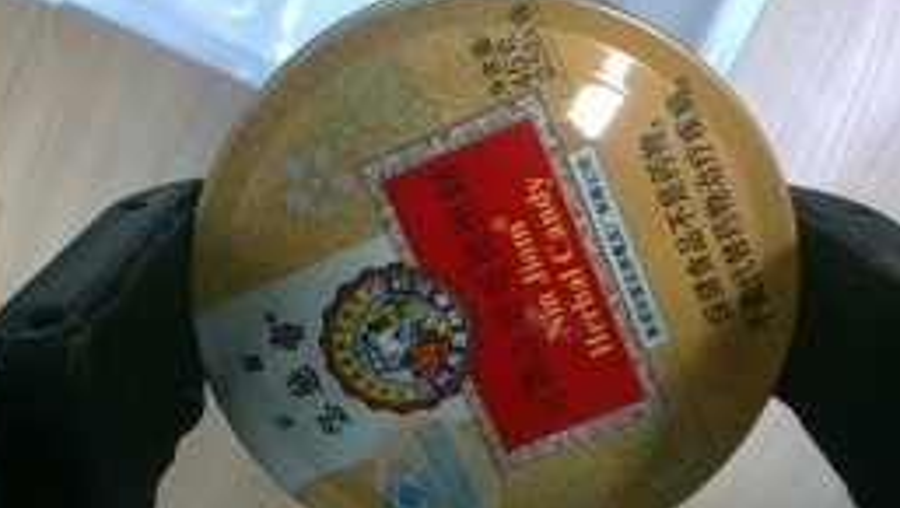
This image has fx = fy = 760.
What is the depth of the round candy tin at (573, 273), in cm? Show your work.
Real size: about 6.8 cm
Opposite edges: (194, 273), (796, 273)
Size in pixels = 796 - 194 = 602 px
Depth = focal length * real size / size in pixels = 760 * 6.8 / 602 = 8.6 cm
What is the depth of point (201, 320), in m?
0.09
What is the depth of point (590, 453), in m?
0.09
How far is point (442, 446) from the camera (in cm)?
8.7
